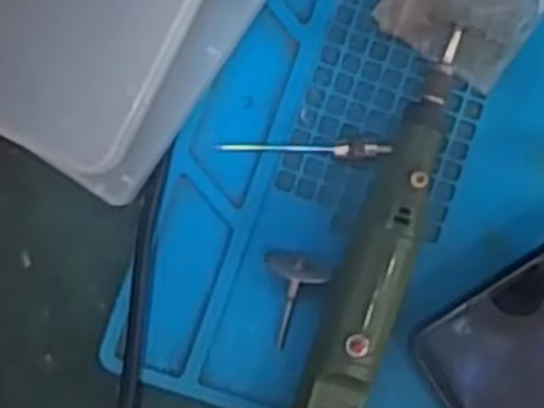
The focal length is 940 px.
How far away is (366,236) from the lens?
32.1cm

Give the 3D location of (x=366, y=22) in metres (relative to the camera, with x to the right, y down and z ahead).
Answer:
(0.034, -0.066, 0.339)

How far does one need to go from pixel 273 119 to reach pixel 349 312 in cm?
7.4

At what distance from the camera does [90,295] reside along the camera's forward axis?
342 millimetres

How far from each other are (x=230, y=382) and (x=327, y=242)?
0.199 ft

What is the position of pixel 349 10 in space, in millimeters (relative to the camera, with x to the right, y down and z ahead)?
(28, -70, 339)

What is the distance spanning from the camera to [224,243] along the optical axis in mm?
340

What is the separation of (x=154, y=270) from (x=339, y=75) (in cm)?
9.6

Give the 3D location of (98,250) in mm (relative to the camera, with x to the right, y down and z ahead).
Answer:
(-60, 16, 341)

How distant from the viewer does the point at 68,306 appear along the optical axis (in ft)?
1.122

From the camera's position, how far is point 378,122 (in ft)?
1.118

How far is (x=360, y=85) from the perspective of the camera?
340 mm

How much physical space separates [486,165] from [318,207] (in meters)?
0.064

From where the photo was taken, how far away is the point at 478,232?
340mm

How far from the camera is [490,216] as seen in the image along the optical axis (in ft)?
1.116

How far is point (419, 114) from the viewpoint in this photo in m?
0.323

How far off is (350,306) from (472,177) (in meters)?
0.068

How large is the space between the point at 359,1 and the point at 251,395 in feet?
0.481
